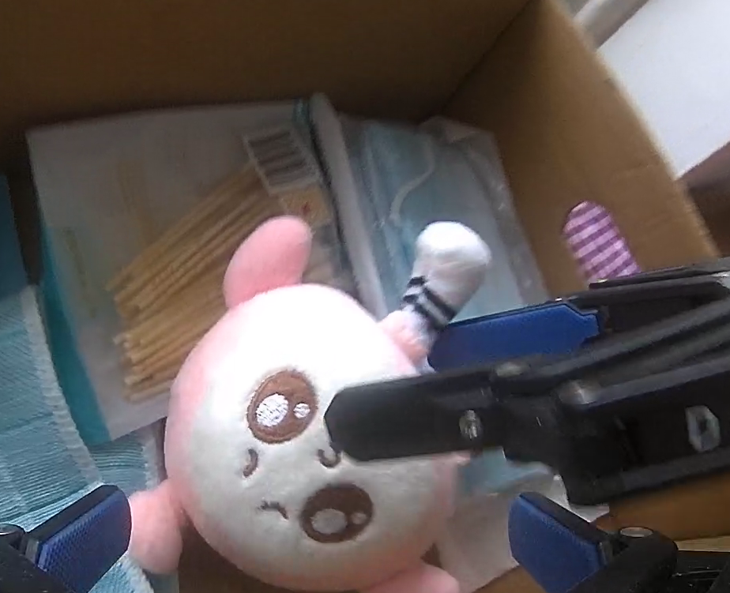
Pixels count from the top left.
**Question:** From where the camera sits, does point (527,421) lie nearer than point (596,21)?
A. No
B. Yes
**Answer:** B

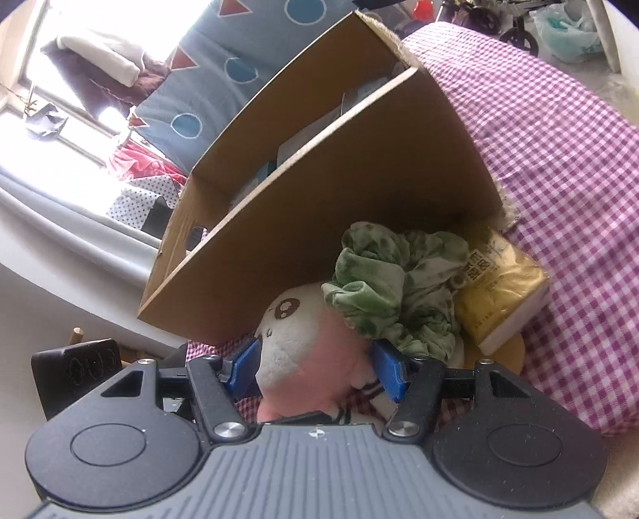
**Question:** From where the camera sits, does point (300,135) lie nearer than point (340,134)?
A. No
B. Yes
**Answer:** A

